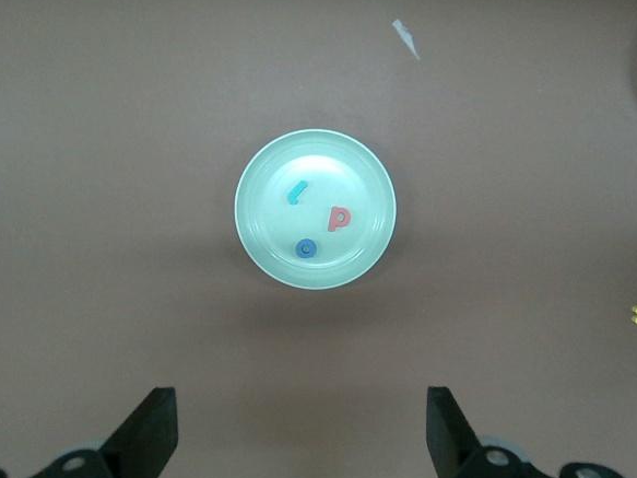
How far does point (130,63) sit from the green plate at (263,165)? I need it in inches. A rough figure will do. Return JSON. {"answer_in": 8}
Let me know the depth of the green plate at (263,165). I need it in inches. A rough figure will do. Return JSON. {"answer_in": 20}
In this picture, how far from the camera is point (132,242)? I need it in inches. A rough figure will do. Return JSON. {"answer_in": 21}
I need to know: is point (130,63) over 10 inches from the camera? Return JSON. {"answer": true}
